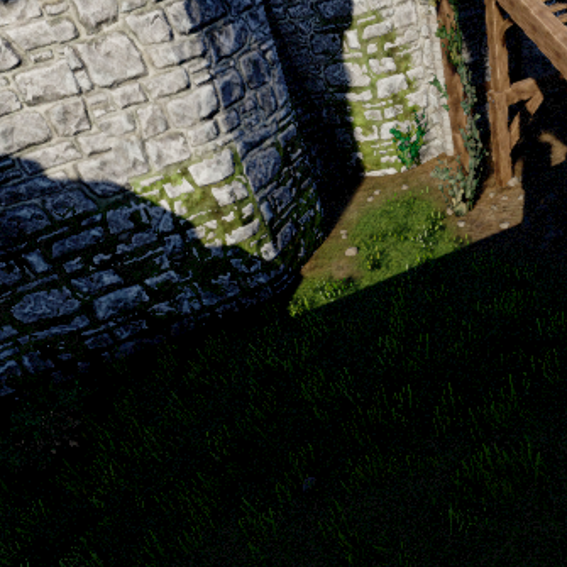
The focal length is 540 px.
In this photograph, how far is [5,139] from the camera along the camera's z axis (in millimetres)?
10488

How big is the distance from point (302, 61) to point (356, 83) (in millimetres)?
1798

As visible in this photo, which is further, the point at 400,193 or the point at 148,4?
the point at 400,193

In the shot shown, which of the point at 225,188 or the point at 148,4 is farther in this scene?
the point at 225,188

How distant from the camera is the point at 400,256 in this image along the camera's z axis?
13028 mm

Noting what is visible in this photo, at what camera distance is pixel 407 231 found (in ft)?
45.7

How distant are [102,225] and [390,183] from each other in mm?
8760

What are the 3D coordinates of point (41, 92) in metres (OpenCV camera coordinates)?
(-4.06, -3.31, 10.25)

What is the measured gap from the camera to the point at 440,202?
1465 cm

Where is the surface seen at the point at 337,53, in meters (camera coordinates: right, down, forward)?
(1.66, -6.63, 15.67)

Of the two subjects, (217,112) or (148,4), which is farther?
(217,112)

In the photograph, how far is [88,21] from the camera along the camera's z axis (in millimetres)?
9901

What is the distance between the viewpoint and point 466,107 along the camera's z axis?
40.8 feet

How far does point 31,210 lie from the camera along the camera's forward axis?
11.1 m

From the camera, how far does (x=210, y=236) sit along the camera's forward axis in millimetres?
12171

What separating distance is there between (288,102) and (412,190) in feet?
15.6

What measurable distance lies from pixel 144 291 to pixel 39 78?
4482 millimetres

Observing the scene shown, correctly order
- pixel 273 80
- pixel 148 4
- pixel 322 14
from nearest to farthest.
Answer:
pixel 148 4, pixel 273 80, pixel 322 14

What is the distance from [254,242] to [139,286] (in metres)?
2.63

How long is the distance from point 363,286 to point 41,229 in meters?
6.62

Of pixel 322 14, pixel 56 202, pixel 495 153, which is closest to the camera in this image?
pixel 56 202

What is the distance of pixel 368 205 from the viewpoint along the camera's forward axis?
1579 cm

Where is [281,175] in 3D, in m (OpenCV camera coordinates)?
(0.06, -2.56, 12.99)
